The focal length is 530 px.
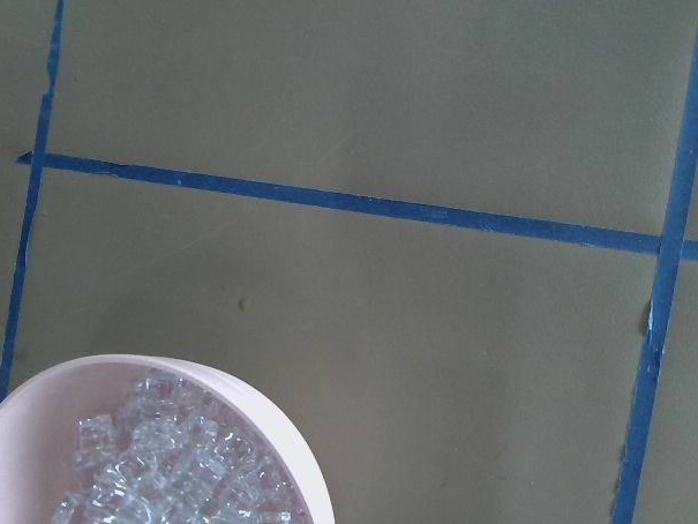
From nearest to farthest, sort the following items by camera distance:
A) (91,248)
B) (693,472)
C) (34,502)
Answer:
1. (693,472)
2. (34,502)
3. (91,248)

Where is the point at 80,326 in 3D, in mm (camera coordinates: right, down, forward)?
(-185, 44, 367)

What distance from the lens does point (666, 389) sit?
0.918 ft

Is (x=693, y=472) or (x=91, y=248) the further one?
(x=91, y=248)

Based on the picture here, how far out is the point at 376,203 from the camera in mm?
317

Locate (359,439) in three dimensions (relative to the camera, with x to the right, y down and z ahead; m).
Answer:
(0.006, 0.106, 0.319)

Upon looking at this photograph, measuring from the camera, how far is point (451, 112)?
1.005ft

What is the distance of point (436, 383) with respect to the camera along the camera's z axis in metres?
0.308

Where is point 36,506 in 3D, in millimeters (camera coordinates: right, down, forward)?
(-181, 141, 308)

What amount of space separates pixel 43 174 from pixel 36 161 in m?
0.012

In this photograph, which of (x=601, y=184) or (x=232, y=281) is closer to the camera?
(x=601, y=184)

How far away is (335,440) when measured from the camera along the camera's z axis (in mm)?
323

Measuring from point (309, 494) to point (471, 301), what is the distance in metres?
0.137

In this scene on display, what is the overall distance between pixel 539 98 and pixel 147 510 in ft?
1.041

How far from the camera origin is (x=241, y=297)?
0.338 m

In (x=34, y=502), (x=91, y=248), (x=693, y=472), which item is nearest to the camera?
(x=693, y=472)

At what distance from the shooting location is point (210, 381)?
241mm

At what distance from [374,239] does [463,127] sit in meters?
0.082

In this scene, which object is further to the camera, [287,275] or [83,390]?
[287,275]

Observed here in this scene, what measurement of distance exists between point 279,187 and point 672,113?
8.74 inches

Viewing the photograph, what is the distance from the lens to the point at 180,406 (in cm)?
29.9

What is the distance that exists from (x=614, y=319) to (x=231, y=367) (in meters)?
0.227

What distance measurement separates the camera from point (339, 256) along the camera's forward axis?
322 mm
